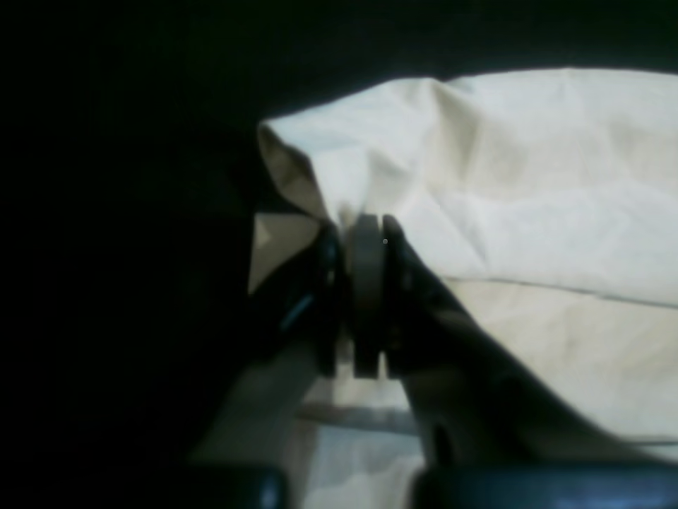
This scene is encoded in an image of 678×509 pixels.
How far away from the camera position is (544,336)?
15.2cm

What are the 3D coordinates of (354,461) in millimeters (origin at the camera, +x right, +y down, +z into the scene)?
(6, 82, 151)

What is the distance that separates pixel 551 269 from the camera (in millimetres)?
144

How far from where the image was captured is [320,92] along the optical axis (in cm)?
13.4

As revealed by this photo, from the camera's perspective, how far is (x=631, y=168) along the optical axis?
0.145 metres

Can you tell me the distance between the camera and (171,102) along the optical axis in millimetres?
132

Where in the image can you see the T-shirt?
(568, 213)

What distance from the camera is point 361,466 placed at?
0.151 m

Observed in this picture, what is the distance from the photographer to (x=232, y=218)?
0.136m

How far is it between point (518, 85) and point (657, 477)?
0.135 metres

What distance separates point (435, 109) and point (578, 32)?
6.3cm

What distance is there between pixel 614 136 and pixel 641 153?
1.4 centimetres

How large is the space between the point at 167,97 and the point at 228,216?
0.144 ft

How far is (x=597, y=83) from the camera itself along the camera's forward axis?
139 millimetres

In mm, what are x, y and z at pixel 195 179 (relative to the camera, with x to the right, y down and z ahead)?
(-49, -26, 134)
